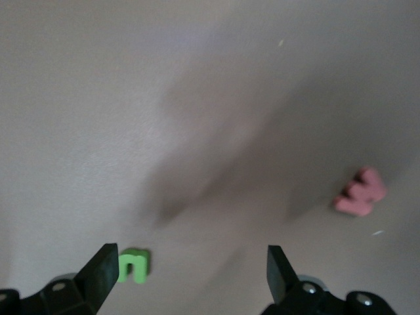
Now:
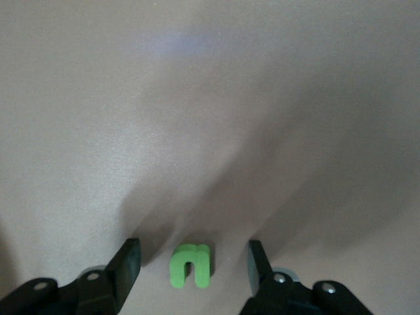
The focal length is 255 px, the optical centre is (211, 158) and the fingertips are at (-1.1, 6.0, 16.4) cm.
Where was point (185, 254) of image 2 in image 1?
[127, 257]
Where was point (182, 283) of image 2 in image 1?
[124, 279]
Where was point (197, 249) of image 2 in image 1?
[137, 254]
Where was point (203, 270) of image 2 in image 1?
[141, 270]
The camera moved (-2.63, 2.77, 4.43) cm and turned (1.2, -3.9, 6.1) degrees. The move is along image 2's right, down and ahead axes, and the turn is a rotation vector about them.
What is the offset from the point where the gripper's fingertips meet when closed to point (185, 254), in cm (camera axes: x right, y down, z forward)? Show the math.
Same point in image 1: (127, 257)
Lens distortion: small
With the camera's turn undone = (127, 257) rotated by (-1.2, 3.9, -6.1) degrees = (156, 269)
Parallax in x = 156 - 185 = -29 px
Pixels from centre = 156 - 211 = -55 px
Depth = (focal length * move right - pixels from centre * move ahead) / parallax = (255 * (-2.63) - (-55) * 4.43) / (-29) = (-670.65 - (-243.65)) / (-29) = -427 / (-29) = 14.7 cm
Right of the camera = (x - centre x) * depth / focal length = (185 - 211) * 14.7 / 255 = -1.5 cm
Down from the camera = (y - centre y) * depth / focal length = (254 - 158) * 14.7 / 255 = 5.5 cm
Offset = (right, down, depth) - fingertips = (-1.5, 5.5, 14.7) - (-1.1, 6.0, 16.4) = (-0.4, -0.5, -1.7) cm
Between the fingers? yes
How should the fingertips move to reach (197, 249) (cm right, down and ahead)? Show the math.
Same point in image 1: (137, 254)
Lens distortion: small
With the camera's turn undone = (137, 254) rotated by (-1.2, 3.9, -6.1) degrees = (166, 265)
Parallax in x = 166 - 197 = -31 px
Pixels from centre = 166 - 211 = -45 px
Depth = (focal length * move right - pixels from centre * move ahead) / parallax = (255 * (-2.63) - (-45) * 4.43) / (-31) = (-670.65 - (-199.35)) / (-31) = -471.3 / (-31) = 15.2 cm
Right of the camera = (x - centre x) * depth / focal length = (197 - 211) * 15.2 / 255 = -0.8 cm
Down from the camera = (y - centre y) * depth / focal length = (249 - 158) * 15.2 / 255 = 5.4 cm
Offset = (right, down, depth) - fingertips = (-0.8, 5.4, 15.2) - (-1.1, 6.0, 16.4) = (0.3, -0.6, -1.2) cm
Between the fingers? yes
